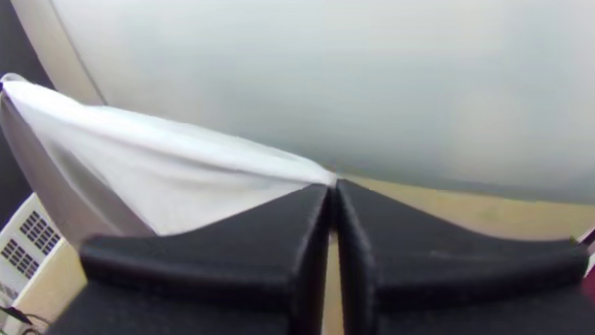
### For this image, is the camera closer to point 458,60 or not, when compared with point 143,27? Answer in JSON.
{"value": true}

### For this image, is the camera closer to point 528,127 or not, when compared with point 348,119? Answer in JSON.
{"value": true}

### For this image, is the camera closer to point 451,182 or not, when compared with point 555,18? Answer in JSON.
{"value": false}

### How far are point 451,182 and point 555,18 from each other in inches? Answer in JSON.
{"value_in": 15.3}

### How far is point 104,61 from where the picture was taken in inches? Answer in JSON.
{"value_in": 36.6}

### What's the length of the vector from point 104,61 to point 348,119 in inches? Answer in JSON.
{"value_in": 29.8}

